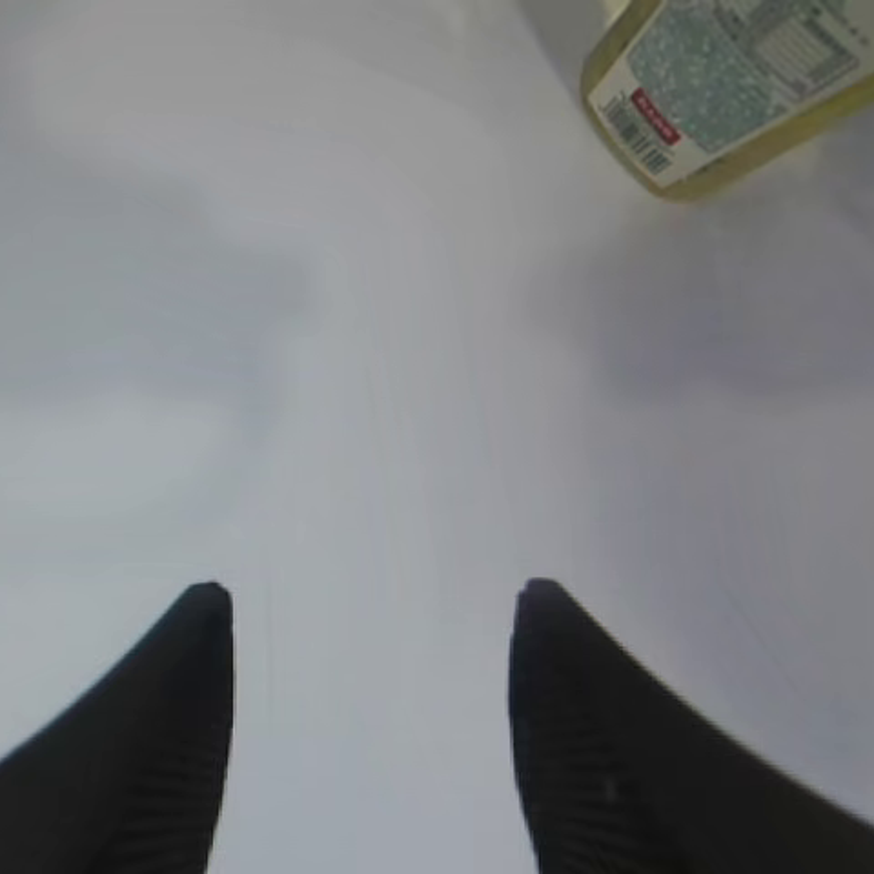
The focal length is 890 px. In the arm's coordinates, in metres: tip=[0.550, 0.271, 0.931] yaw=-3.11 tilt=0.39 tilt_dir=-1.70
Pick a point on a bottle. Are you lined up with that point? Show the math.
Bottle: at (703, 90)
Where the gripper would land: (335, 520)
Offset right in the picture ≈ 0.085 m
Offset up in the picture ≈ 0.108 m
Picture right, in the arm's axes = (cos(yaw), sin(yaw)) = (cos(-3.11), sin(-3.11)) = (-1.000, -0.032)
Picture up, in the arm's axes = (-sin(yaw), cos(yaw)) = (0.032, -1.000)
Move = offset right × picture right + offset up × picture up = 0.085 × (-1.000, -0.032) + 0.108 × (0.032, -1.000) = (-0.082, -0.111) m
Target = tip + move = (0.550, 0.271) + (-0.082, -0.111) = (0.468, 0.160) m
Length of the move = √((-0.082)² + (-0.111)²) = 0.138 m
Lined up (within 0.02 m)? 0.138 ≥ 0.02, so no
